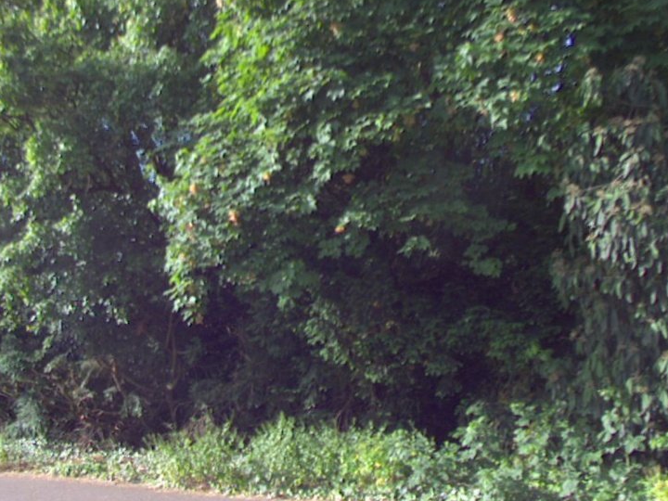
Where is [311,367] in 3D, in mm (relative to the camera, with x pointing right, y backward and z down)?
(-310, -12125, 1500)

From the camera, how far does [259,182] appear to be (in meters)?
8.75

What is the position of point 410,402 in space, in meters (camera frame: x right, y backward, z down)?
(0.86, -10.62, 1.68)

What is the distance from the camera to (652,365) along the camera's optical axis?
8666 millimetres

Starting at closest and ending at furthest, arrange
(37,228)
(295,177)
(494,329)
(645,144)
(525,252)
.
(645,144) → (295,177) → (494,329) → (525,252) → (37,228)

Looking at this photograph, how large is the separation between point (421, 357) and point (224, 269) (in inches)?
92.4

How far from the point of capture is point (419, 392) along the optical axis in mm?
10500

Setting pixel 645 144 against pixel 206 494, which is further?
pixel 206 494

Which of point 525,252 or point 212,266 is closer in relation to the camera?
point 212,266

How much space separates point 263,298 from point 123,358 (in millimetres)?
3201

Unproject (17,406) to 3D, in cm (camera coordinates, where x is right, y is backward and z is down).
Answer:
(-535, -1499, 253)

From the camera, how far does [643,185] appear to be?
7974 mm

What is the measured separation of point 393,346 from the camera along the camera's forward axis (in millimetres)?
10015

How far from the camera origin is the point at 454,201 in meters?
8.78

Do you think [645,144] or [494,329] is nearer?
[645,144]

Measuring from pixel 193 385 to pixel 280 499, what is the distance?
4.55 metres

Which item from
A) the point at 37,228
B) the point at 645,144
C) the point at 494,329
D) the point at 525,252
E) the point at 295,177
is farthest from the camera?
the point at 37,228

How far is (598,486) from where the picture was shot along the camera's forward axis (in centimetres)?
891

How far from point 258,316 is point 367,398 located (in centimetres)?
262

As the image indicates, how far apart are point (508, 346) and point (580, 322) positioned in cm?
84

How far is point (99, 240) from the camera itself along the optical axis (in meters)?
11.6

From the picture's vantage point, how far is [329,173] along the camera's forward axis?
27.8 ft

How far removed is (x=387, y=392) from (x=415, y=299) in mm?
1093
